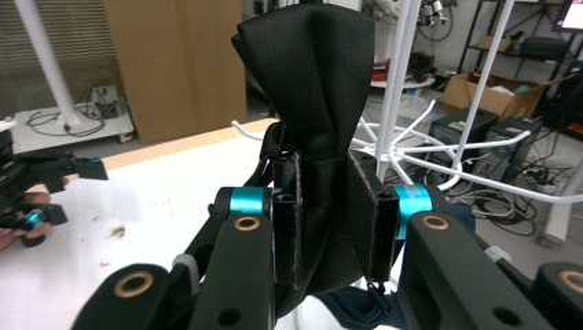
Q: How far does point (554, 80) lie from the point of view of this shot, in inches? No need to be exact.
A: 77 in
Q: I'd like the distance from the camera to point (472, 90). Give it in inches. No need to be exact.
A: 86 in
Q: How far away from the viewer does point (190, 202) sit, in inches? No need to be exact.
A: 19 in
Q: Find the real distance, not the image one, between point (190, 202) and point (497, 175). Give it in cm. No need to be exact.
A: 153 cm
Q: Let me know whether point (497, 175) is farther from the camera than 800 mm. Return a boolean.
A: true
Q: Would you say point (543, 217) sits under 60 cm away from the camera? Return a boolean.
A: false
